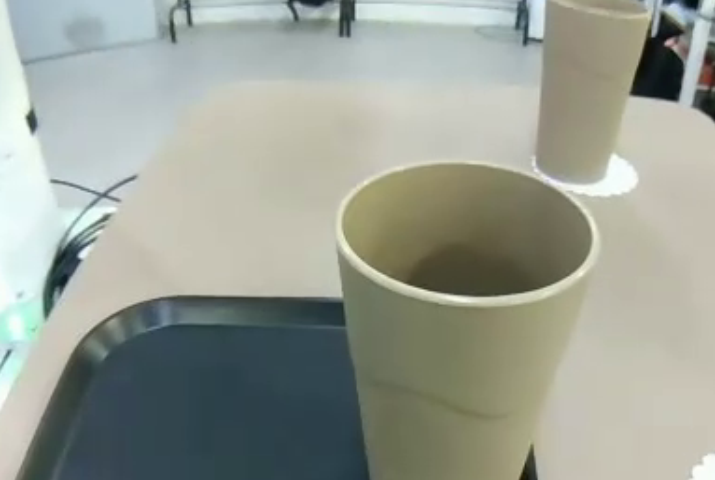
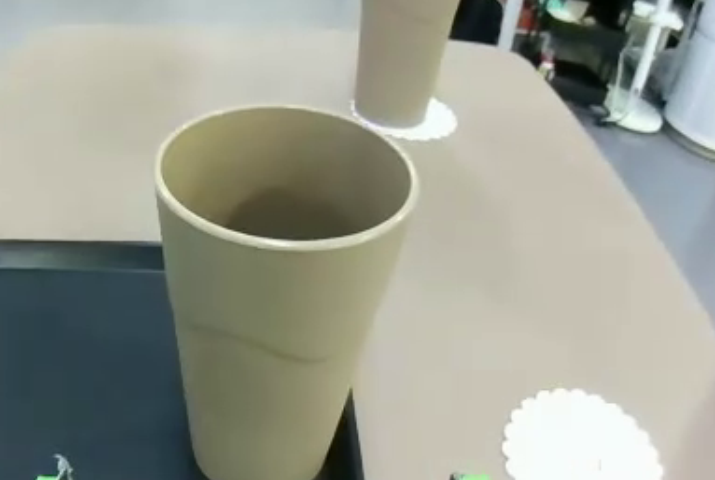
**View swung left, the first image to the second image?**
no

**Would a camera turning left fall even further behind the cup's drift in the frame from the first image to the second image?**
no

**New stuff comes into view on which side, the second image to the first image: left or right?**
left

